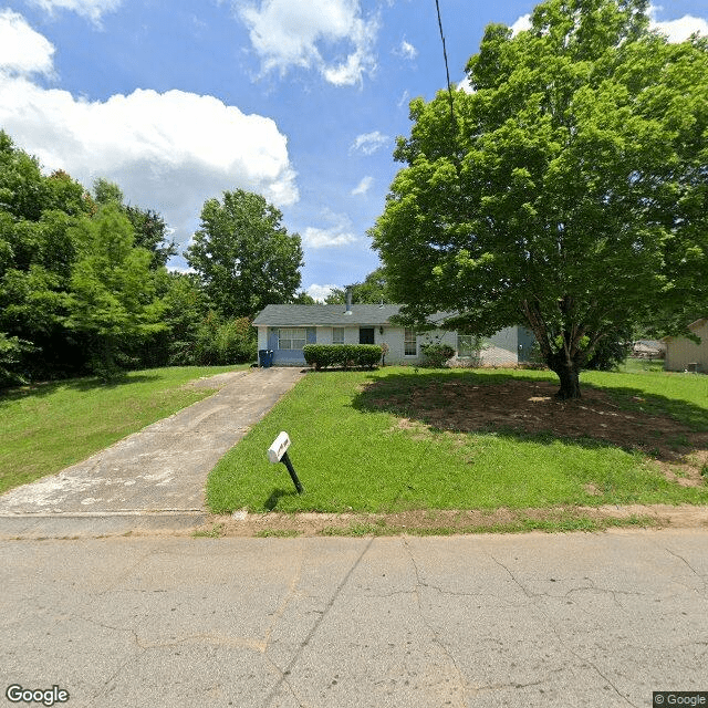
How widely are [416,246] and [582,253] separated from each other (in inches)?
153

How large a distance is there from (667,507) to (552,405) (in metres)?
5.18

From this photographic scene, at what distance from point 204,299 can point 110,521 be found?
2882 cm

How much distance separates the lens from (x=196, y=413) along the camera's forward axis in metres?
10.4

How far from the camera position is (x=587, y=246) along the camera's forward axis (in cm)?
762

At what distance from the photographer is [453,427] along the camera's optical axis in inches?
318

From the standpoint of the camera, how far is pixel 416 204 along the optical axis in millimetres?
8758

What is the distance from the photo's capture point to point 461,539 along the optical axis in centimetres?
419

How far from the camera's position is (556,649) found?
2551mm

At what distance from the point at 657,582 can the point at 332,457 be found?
4.61 m

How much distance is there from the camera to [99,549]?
4.10m

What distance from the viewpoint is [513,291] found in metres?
8.30

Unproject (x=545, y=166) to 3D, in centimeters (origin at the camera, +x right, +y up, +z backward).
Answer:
(424, 415, -757)

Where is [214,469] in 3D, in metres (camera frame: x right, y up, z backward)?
(-2.59, -2.14, -6.32)

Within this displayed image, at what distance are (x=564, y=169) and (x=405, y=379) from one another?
344 inches

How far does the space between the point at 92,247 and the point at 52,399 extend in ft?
23.4

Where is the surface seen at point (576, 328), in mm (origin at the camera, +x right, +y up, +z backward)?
(6493, 757, -9969)

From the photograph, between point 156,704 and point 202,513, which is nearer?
point 156,704

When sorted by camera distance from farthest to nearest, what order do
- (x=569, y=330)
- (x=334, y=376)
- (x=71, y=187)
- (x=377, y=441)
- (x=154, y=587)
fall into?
(x=71, y=187), (x=334, y=376), (x=569, y=330), (x=377, y=441), (x=154, y=587)

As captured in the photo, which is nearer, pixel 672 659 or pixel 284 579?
pixel 672 659

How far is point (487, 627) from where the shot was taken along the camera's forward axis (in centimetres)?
276

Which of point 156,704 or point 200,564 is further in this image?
point 200,564

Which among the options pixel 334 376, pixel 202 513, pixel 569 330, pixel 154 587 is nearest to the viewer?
pixel 154 587
